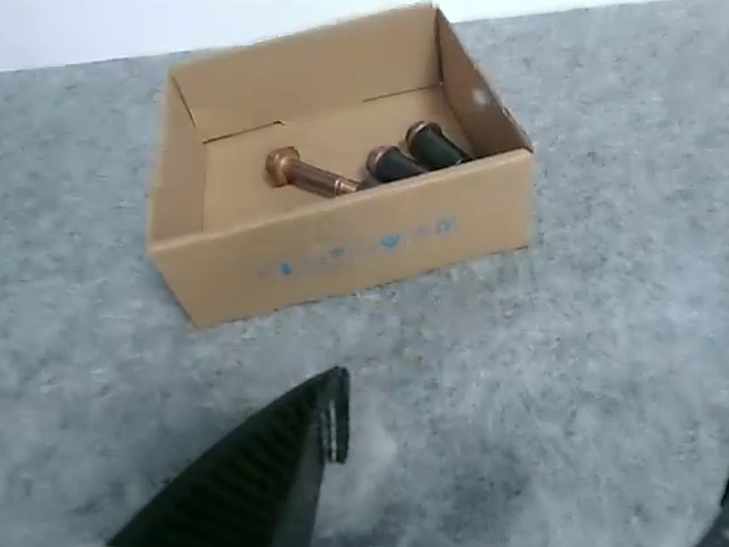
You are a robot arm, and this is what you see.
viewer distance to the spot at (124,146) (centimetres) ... 37.2
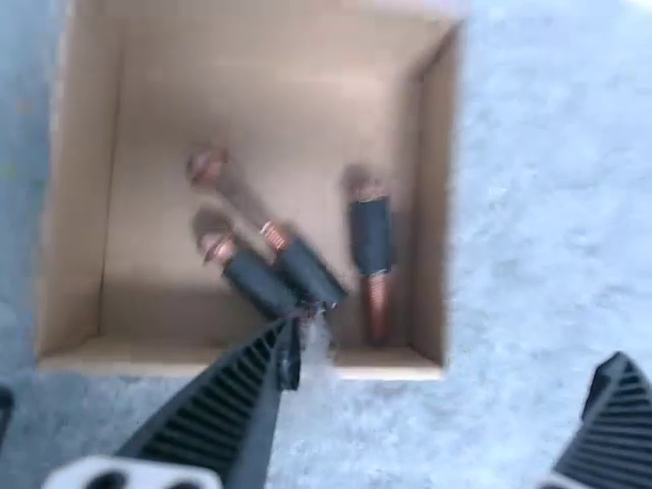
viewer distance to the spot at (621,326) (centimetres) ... 23.6
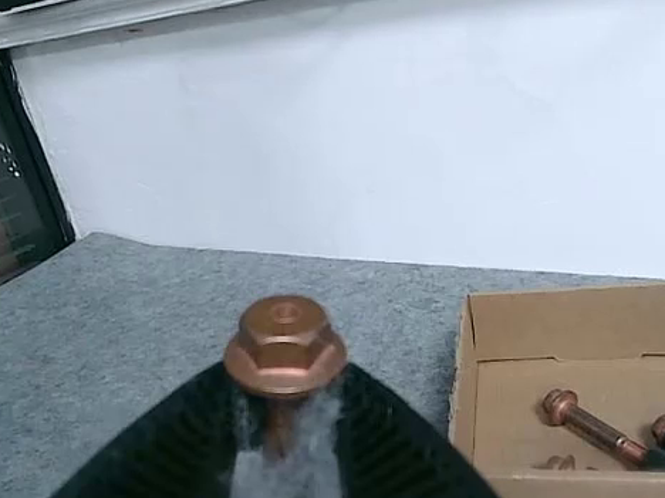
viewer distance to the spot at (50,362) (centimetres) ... 52.3
